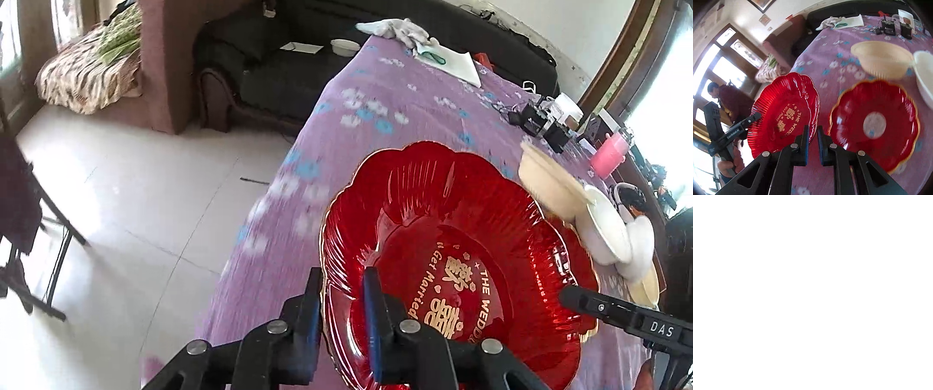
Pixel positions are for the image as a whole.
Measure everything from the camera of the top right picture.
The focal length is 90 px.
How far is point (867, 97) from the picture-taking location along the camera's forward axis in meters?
0.149

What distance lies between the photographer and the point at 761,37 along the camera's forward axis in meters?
1.961

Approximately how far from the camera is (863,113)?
148mm

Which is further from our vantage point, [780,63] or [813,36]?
[780,63]

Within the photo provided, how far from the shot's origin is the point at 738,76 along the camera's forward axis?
2.103 m

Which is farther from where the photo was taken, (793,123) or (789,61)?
(789,61)

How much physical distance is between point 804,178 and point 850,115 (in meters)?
0.157

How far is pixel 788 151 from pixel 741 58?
3.236 metres

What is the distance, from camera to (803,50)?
1.121 m

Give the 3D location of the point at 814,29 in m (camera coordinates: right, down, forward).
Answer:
(0.047, -1.187, 1.124)

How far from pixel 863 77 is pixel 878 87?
0.053 meters

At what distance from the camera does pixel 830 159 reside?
0.065 meters

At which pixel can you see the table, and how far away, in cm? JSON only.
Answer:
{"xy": [827, 49], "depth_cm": 29.2}

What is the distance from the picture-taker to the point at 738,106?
0.848 metres

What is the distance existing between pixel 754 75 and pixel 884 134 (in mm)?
3236

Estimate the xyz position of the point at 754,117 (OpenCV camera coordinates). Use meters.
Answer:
(-0.145, 0.035, 0.203)

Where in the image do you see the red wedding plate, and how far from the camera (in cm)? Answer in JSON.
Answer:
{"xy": [786, 113], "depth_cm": 20.9}

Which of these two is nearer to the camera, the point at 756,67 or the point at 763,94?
the point at 763,94

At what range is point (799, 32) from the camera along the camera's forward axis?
1.167 m
